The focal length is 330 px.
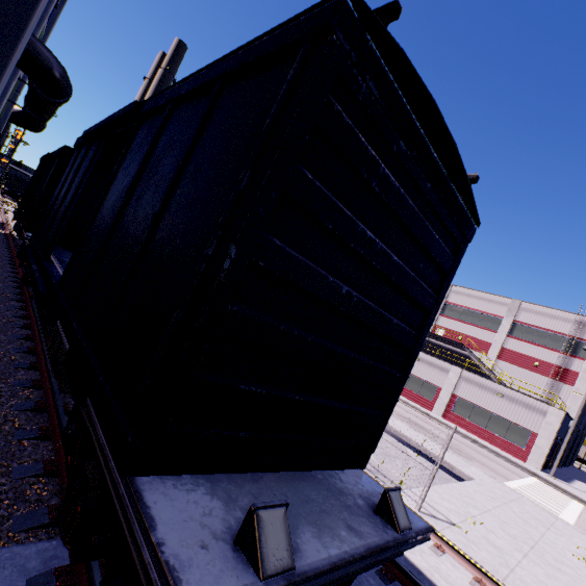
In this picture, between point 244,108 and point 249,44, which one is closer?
point 244,108

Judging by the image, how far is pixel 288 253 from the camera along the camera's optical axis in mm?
2451

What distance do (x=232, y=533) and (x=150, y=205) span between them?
3130mm

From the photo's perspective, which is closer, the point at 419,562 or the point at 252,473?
the point at 252,473

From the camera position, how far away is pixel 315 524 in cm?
246

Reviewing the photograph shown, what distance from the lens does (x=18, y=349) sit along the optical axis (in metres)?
6.58

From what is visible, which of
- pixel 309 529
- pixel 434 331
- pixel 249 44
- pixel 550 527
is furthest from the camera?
pixel 434 331

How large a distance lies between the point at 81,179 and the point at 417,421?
77.1 feet

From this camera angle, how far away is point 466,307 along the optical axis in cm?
4000

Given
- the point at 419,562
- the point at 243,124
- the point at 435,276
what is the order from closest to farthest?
the point at 243,124 → the point at 435,276 → the point at 419,562

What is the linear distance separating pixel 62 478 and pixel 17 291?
28.1ft

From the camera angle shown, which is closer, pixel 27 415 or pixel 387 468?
pixel 27 415

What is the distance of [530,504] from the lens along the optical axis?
41.0 ft

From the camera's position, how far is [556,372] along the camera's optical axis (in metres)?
31.8

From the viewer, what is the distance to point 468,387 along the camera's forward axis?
2950 centimetres

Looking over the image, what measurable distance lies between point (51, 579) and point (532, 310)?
43.0 meters

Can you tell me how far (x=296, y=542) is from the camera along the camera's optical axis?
216 cm

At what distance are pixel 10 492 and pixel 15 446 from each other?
84cm

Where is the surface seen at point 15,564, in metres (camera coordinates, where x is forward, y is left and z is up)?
(2.74, 2.30, -2.26)

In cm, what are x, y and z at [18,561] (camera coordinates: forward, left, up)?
(278, 230, -226)

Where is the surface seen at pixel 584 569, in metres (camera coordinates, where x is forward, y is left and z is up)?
(8.16, -7.70, -7.30)

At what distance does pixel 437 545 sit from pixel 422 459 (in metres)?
8.74

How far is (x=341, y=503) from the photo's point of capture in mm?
2947
